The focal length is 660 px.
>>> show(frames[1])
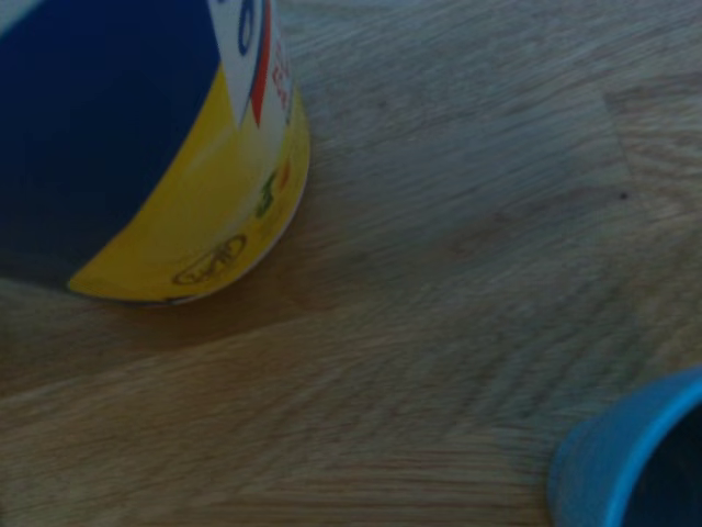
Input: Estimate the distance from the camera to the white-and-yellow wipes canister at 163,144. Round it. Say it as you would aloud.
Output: five inches
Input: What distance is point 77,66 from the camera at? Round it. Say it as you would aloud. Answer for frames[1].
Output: four inches
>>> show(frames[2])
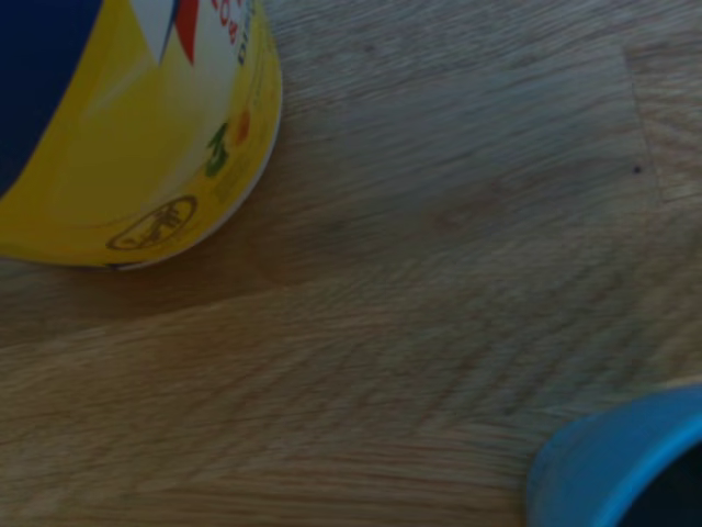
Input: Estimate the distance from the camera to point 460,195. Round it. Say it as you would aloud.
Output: eight inches
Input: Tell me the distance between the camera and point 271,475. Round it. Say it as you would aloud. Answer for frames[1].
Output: nine inches
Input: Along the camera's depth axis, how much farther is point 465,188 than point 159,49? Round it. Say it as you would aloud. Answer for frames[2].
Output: four inches
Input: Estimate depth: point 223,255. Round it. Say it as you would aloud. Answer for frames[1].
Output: seven inches
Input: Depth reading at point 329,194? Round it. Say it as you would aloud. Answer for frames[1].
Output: nine inches
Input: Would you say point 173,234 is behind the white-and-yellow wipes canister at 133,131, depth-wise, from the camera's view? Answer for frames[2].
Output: yes
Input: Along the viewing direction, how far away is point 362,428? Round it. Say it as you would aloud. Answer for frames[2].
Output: eight inches
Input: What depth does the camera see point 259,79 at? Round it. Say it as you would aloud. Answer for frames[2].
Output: seven inches
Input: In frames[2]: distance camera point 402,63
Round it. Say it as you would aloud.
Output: eight inches
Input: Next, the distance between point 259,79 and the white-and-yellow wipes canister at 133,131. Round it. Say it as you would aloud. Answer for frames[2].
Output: two inches
